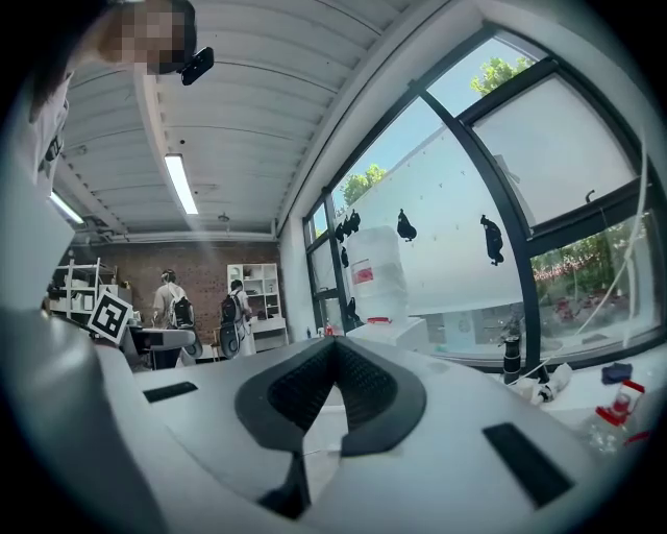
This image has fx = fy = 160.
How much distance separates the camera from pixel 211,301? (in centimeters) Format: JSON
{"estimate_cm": 282.3}
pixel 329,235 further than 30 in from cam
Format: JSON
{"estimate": true}
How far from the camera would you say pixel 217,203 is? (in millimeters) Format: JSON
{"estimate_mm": 2507}
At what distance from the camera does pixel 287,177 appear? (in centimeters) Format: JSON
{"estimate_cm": 235.0}
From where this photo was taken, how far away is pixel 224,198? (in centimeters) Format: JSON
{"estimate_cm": 243.7}
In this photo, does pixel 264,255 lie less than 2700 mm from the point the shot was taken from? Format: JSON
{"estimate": false}
